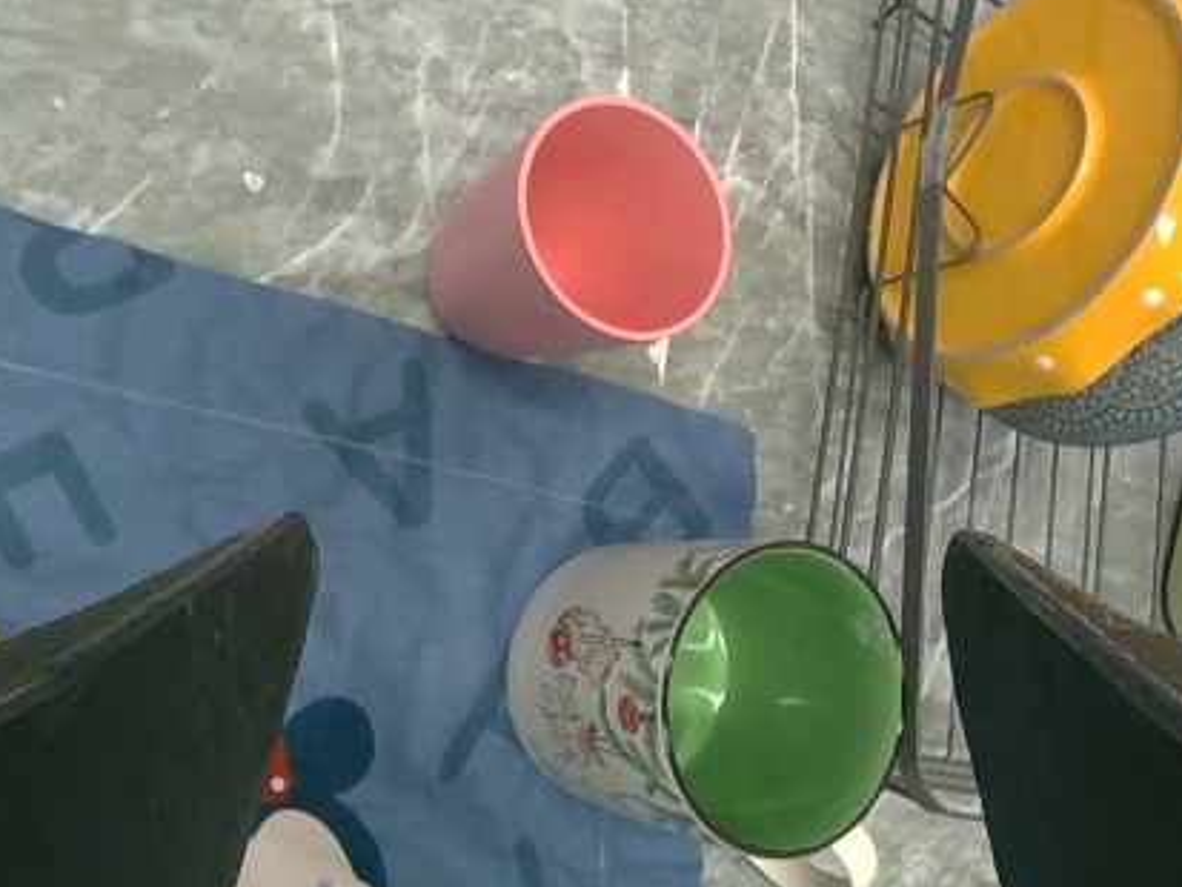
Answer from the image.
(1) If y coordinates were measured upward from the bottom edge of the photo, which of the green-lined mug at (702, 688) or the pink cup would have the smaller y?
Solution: the green-lined mug
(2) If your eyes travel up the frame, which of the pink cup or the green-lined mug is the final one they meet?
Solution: the pink cup
